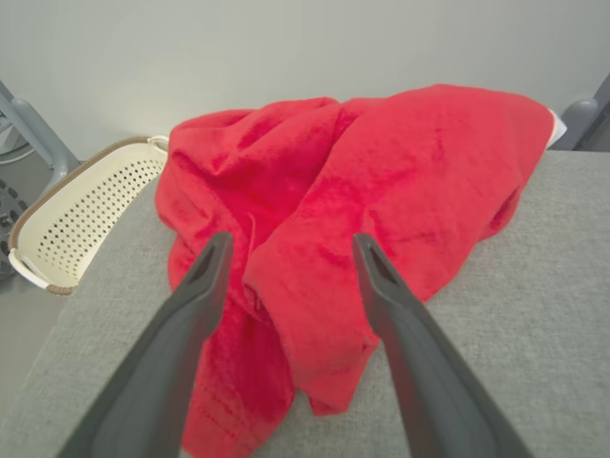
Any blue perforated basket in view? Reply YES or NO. NO
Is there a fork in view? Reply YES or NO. NO
